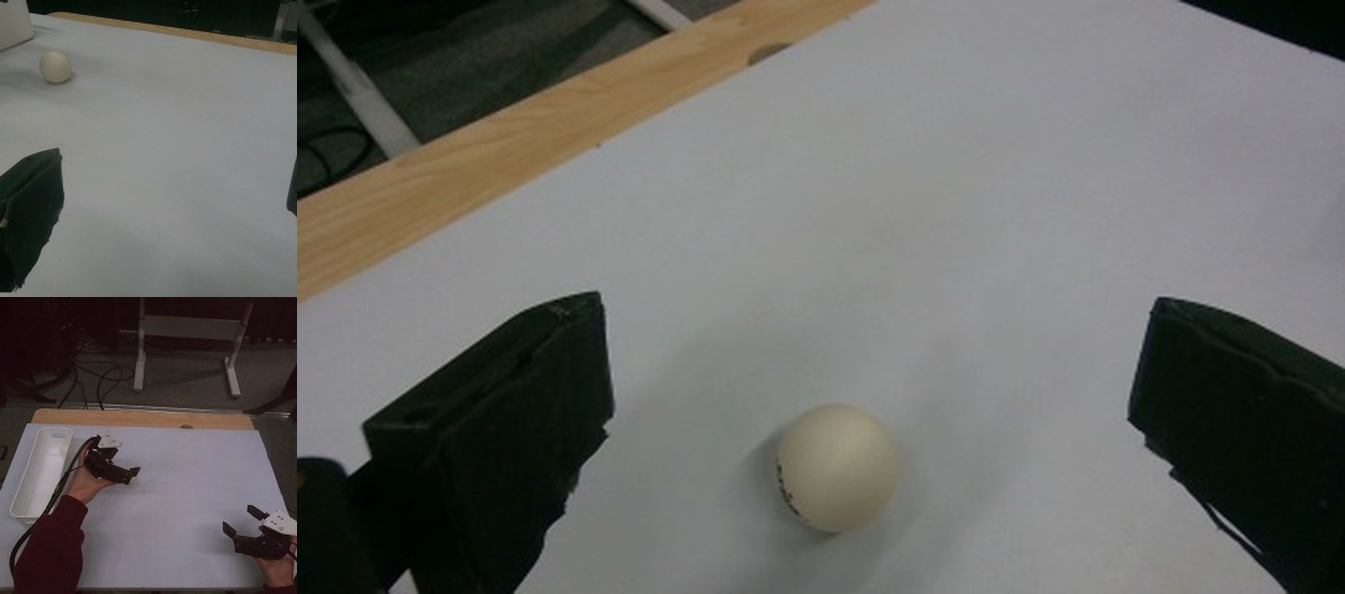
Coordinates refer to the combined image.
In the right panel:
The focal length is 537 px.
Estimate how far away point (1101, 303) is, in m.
0.240
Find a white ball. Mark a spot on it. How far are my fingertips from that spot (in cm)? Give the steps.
Where the fingertips would meet: pixel (870, 328), depth ≈ 11.2 cm
White ball: pixel (837, 468), depth ≈ 15.8 cm
Forward = object depth − fingertip depth = 15.8 − 11.2 = 4.6 cm
Right of the fingertips ≈ -0.5 cm
Down from the fingertips ≈ 4.4 cm
Straight-line distance = √(forward² + right² + down²) = √(4.6² + (-0.5)² + 4.4²) = 6.4 cm
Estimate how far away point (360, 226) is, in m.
0.279
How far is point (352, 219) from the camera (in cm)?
28.1
